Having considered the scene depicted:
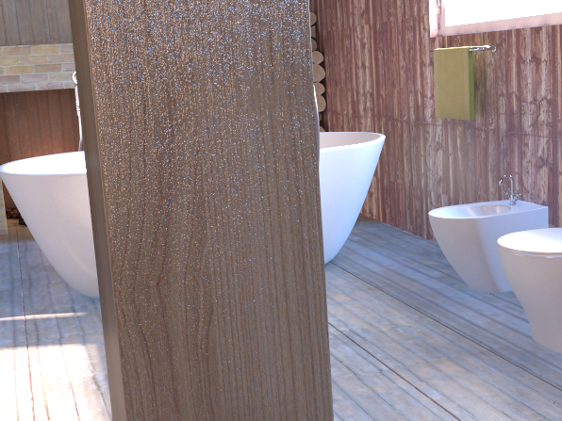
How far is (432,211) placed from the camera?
12.3 ft

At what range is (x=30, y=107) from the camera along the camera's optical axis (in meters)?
7.24

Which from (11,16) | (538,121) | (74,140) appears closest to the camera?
(538,121)

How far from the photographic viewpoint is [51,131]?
7.32 metres

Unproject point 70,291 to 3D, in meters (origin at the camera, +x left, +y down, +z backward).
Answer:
(1.06, 0.41, -4.28)

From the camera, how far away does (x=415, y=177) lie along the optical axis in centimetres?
497

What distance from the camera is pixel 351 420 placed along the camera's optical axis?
2.51 meters

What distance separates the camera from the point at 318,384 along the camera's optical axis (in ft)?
3.47

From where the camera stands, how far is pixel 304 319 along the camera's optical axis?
1040 mm

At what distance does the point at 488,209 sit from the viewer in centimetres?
383

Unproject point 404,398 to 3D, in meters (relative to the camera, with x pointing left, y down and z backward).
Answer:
(-0.39, 0.60, -2.63)

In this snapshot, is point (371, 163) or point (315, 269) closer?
point (315, 269)

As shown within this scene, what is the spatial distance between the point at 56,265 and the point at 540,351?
88.9 inches

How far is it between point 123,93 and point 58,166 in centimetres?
382

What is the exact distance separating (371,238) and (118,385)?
402cm

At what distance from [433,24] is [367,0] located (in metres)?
0.89

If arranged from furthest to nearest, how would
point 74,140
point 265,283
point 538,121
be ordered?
point 74,140, point 538,121, point 265,283

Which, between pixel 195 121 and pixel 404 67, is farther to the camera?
pixel 404 67

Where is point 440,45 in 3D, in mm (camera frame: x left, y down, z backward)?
(-866, -894, -4475)

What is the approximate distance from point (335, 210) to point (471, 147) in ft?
2.61

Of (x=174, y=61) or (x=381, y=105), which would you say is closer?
(x=174, y=61)

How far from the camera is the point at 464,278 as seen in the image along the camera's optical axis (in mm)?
3737

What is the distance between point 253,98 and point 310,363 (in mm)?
337
